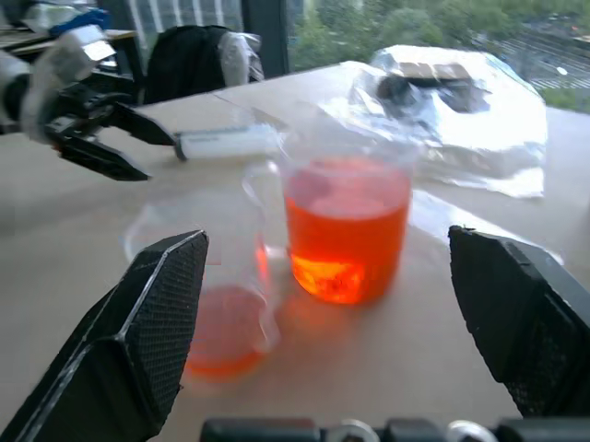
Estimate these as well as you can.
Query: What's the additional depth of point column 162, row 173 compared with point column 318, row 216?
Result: 0.192 m
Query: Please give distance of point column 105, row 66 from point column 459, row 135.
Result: 0.369 m
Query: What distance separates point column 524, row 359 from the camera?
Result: 0.069 m
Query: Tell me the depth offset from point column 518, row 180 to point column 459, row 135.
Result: 0.054 m
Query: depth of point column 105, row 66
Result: 0.328 m
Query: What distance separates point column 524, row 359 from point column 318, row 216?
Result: 0.156 m
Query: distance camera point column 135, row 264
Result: 0.074 m
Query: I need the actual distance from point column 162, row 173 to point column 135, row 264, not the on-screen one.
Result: 0.363 m
